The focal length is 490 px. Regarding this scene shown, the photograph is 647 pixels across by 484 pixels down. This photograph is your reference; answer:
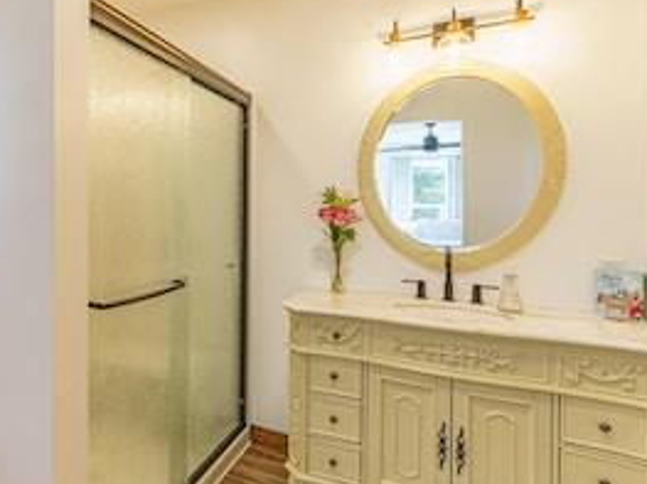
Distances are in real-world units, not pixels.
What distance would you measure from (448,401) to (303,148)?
124 centimetres

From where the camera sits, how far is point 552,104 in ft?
7.56

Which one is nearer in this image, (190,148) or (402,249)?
(190,148)

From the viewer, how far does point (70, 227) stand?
0.98m

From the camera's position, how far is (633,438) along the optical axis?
1829mm

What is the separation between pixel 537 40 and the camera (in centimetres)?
229

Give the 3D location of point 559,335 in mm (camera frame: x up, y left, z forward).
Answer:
(-274, -645, 1857)

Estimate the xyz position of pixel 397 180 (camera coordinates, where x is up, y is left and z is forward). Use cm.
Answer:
(29, -26, 240)

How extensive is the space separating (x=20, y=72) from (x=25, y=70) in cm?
2

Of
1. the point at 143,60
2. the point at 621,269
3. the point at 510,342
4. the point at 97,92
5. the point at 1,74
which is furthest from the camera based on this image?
the point at 621,269

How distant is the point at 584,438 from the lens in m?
1.86

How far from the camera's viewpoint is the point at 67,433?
1.01 metres

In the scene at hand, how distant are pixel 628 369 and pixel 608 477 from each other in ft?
1.08

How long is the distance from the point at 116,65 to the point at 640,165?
1.93m

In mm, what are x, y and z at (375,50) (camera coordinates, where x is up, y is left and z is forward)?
(891, -173, 2400)

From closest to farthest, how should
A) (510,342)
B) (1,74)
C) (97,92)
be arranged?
(1,74) < (97,92) < (510,342)

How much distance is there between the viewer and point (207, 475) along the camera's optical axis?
2.15 meters

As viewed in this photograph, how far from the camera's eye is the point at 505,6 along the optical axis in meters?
2.30

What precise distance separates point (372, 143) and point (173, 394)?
1.40 m

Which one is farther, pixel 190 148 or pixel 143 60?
pixel 190 148

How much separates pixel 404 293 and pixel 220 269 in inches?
32.2

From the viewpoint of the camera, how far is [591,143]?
2.29 meters

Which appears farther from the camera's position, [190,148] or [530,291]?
[530,291]
